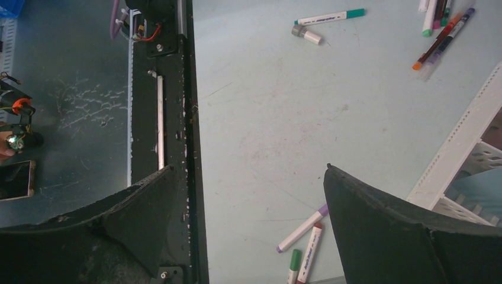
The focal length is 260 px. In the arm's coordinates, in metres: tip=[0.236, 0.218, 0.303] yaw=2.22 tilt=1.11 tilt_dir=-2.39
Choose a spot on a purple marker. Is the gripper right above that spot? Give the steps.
Purple marker: pixel (321, 213)
Going straight down, the gripper lands at: (289, 186)
Gap right in the picture ≈ 0.051 m
Gap up in the picture ≈ -0.044 m
Picture right, in the arm's axes = (cos(yaw), sin(yaw)) = (cos(2.22), sin(2.22)) = (-0.605, 0.797)
Picture up, in the arm's axes = (-sin(yaw), cos(yaw)) = (-0.797, -0.605)
Move = gap right × picture right + gap up × picture up = 0.051 × (-0.605, 0.797) + (-0.044) × (-0.797, -0.605) = (0.004, 0.067) m
Goal = tip + move = (0.236, 0.218) + (0.004, 0.067) = (0.240, 0.285) m
Length of the move = √(0.004² + 0.067²) = 0.067 m
Lined up (within 0.02 m)? 0.067 ≥ 0.02, so no
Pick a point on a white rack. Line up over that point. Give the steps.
White rack: pixel (466, 154)
Going straight down, the gripper lands at: (289, 186)
Gap right in the picture ≈ 0.220 m
Gap up in the picture ≈ 0.032 m
Picture right, in the arm's axes = (cos(yaw), sin(yaw)) = (cos(2.22), sin(2.22)) = (-0.605, 0.797)
Picture up, in the arm's axes = (-sin(yaw), cos(yaw)) = (-0.797, -0.605)
Move = gap right × picture right + gap up × picture up = 0.220 × (-0.605, 0.797) + 0.032 × (-0.797, -0.605) = (-0.159, 0.156) m
Goal = tip + move = (0.236, 0.218) + (-0.159, 0.156) = (0.077, 0.374) m
Length of the move = √((-0.159)² + 0.156²) = 0.223 m
Lined up before moving (within 0.02 m)? 0.223 ≥ 0.02, so no
